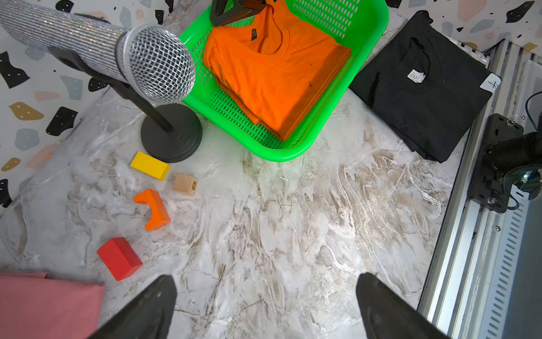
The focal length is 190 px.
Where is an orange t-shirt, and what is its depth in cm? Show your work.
Position in the image: (275, 61)
Opposite edges: (237, 103), (299, 19)
Span in the image = √((299 - 237)² + (103 - 19)²) = 104 px
True span ≈ 23.0 cm
Distance from the camera = focal length × true span / span in the image = 190 × 23.0 / 104 = 42.0 cm
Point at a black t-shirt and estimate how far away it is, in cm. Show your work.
Position in the image: (430, 111)
Opposite edges: (380, 52), (469, 126)
Span in the image = √((469 - 380)² + (126 - 52)²) = 116 px
True span ≈ 24.2 cm
Distance from the camera = focal length × true span / span in the image = 190 × 24.2 / 116 = 39.6 cm
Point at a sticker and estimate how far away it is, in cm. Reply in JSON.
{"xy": [492, 81], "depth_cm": 43.5}
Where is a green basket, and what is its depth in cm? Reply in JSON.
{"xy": [353, 20], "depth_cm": 38.6}
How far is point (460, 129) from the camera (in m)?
0.399
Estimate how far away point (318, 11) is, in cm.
40.5
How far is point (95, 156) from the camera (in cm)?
35.1
